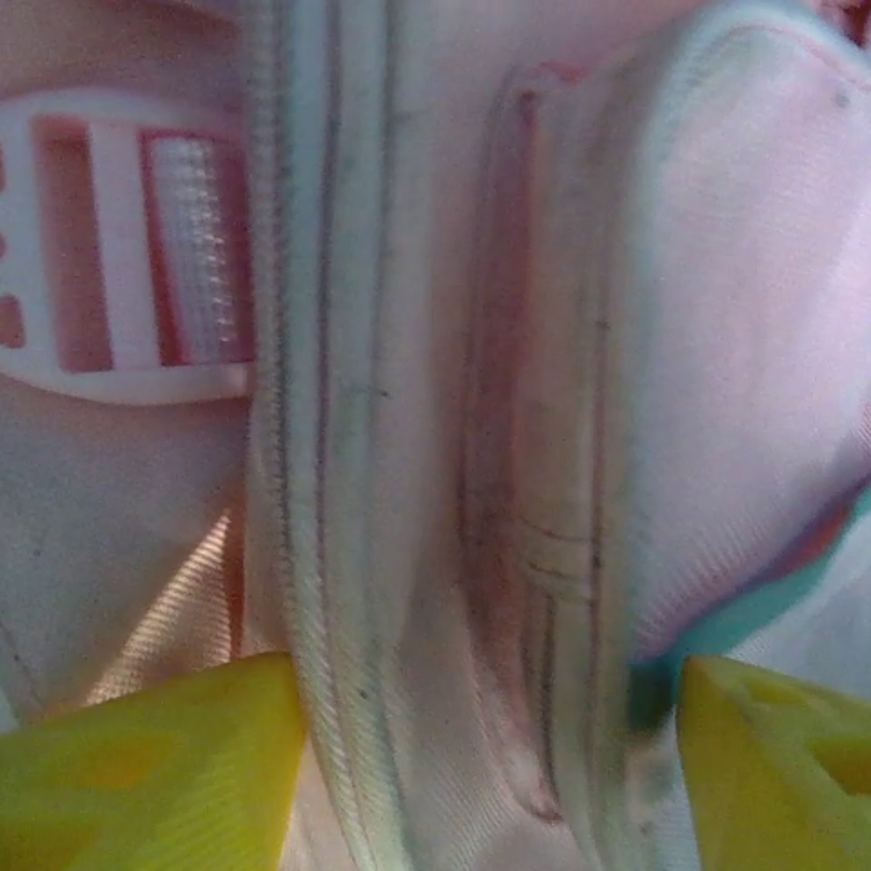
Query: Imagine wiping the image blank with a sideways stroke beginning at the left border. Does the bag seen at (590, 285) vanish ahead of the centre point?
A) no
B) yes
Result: A
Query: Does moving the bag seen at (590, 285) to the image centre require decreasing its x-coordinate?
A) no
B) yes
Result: B
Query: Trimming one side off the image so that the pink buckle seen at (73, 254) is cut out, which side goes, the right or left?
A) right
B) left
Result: B
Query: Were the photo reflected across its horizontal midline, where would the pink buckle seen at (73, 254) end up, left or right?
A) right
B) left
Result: B
